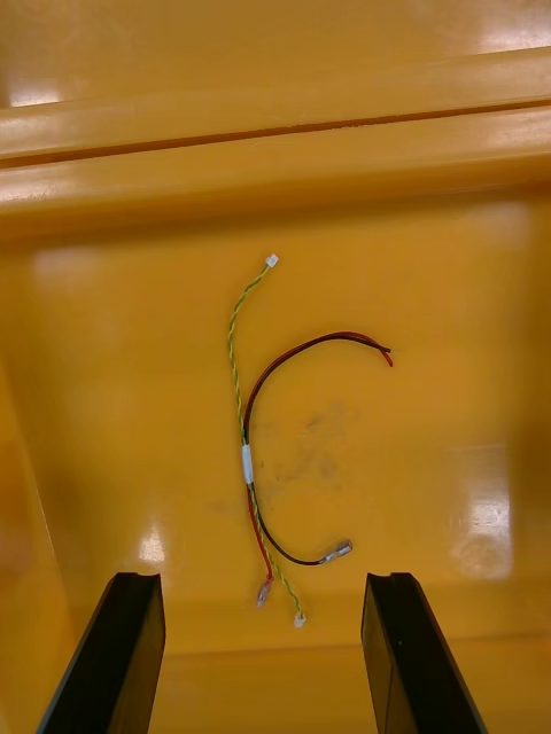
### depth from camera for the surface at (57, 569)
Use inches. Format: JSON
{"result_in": 10.7}

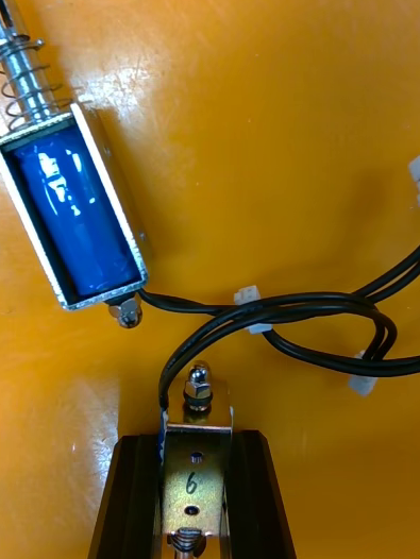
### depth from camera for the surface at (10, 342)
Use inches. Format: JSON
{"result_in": 3.5}

